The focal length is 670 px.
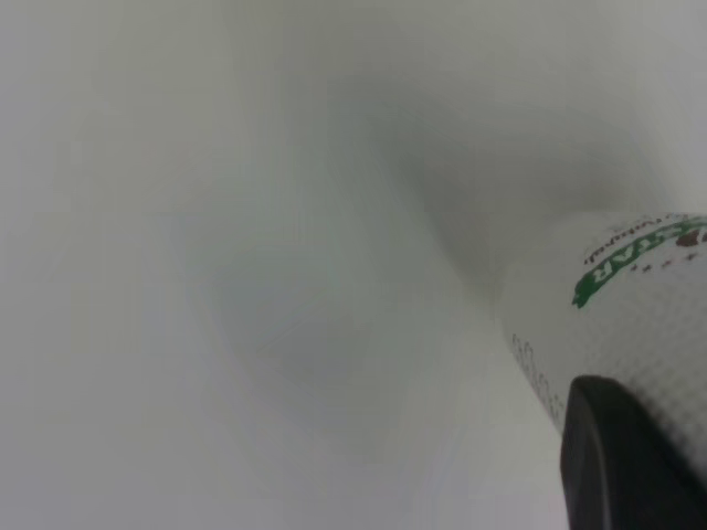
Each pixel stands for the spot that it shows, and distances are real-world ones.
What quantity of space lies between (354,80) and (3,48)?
0.14 meters

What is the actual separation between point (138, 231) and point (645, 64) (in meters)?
0.20

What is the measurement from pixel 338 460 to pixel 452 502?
0.05m

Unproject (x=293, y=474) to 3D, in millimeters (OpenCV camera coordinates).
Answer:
(-28, 84, 282)

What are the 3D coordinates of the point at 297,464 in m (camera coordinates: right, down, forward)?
(-0.026, 0.079, 0.281)

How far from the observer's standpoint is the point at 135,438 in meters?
0.28

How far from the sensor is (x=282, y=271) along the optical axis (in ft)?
0.89

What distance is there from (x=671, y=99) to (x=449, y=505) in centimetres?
18.0

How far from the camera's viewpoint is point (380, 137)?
262 millimetres

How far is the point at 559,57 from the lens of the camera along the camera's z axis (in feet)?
0.83

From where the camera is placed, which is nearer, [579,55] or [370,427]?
[579,55]

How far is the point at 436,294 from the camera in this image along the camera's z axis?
0.27 metres

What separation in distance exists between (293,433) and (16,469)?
12.0cm

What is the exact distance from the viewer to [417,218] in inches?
10.43

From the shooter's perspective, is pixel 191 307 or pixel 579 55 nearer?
pixel 579 55

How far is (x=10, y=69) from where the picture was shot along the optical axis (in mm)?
267

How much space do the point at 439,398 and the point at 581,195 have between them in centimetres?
9.7

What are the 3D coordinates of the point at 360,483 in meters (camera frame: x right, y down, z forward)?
(0.000, 0.087, 0.280)

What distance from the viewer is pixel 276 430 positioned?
0.28 metres

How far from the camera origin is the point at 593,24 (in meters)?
0.25
